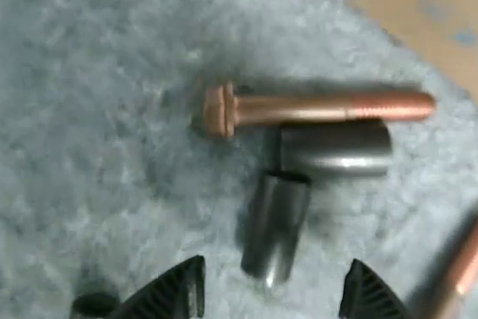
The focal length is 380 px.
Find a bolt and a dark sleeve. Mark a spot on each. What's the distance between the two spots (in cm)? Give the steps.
Bolt: pixel (318, 107), depth ≈ 12.3 cm
Dark sleeve: pixel (276, 223), depth ≈ 12.4 cm
Gap in the image plane ≈ 4.0 cm
Depth gap = 12.4 - 12.3 = 0.1 cm
Total distance = √(gap in the image plane² + depth gap²) = √(4.0² + 0.1²) = 4.0 cm
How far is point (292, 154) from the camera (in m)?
0.119
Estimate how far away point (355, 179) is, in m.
0.134
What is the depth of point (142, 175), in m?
0.136
